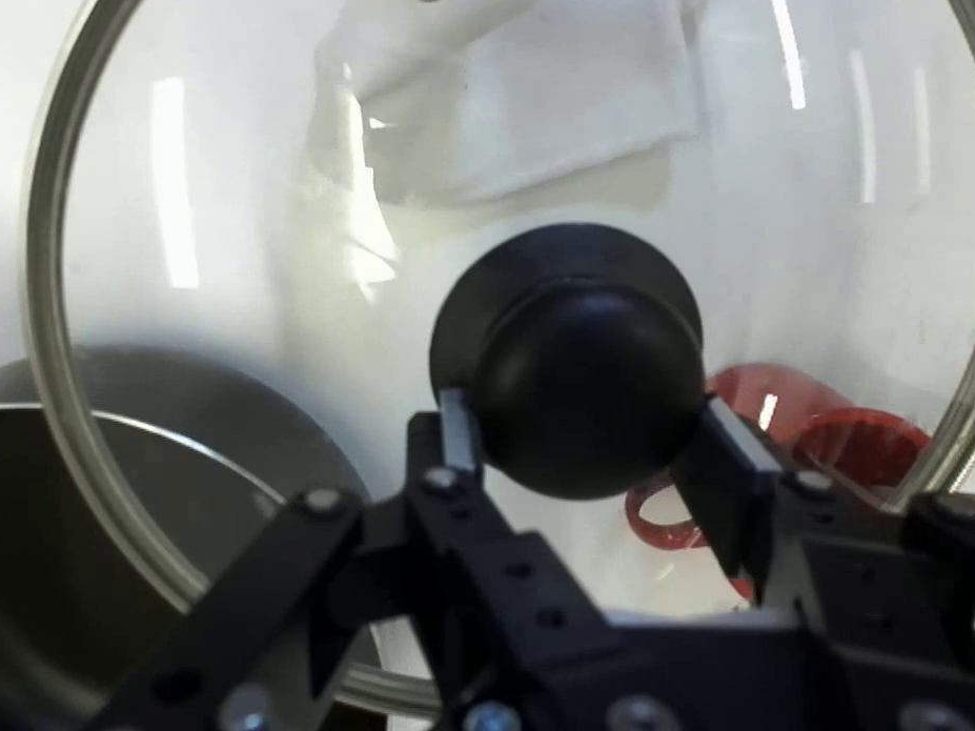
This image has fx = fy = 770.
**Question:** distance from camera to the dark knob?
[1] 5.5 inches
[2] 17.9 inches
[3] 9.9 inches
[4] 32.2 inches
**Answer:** [1]

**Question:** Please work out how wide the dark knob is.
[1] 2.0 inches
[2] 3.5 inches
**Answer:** [1]

